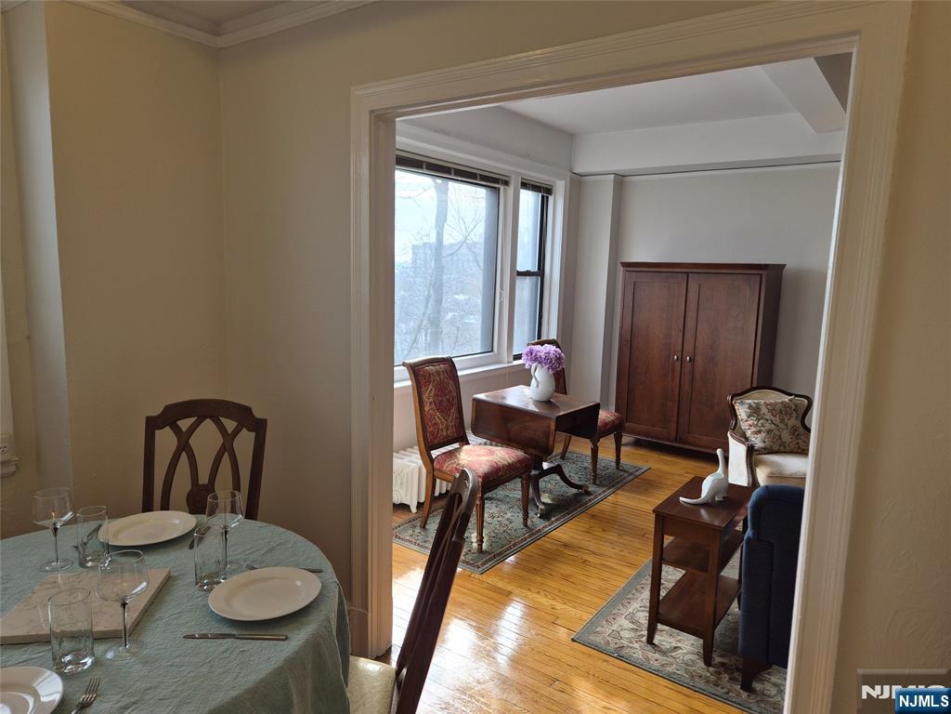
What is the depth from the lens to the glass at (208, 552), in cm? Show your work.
Opposite edges: (204, 522), (209, 591)
Real size across the view ≈ 17.7 cm
Size in the image = √((209 − 204)² + (591 − 522)²) = 69 px
Focal length ≈ 630 px
Depth = focal length × real size / size in the image = 630 × 17.7 / 69 = 161.6 cm
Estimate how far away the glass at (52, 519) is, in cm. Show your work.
Opposite edges: (53, 488), (53, 571)
Real size across the view ≈ 22.4 cm
Size in the image = 571 − 488 = 83 px
Depth = focal length × real size / size in the image = 630 × 22.4 / 83 = 170.0 cm
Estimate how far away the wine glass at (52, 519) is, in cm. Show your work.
Opposite edges: (52, 487), (52, 571)
Real size across the view ≈ 22.4 cm
Size in the image = 571 − 487 = 84 px
Depth = focal length × real size / size in the image = 630 × 22.4 / 84 = 168.0 cm
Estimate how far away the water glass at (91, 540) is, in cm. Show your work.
Opposite edges: (91, 506), (92, 567)
Real size across the view ≈ 16.7 cm
Size in the image = √((92 − 91)² + (567 − 506)²) = 61 px
Depth = focal length × real size / size in the image = 630 × 16.7 / 61 = 172.5 cm
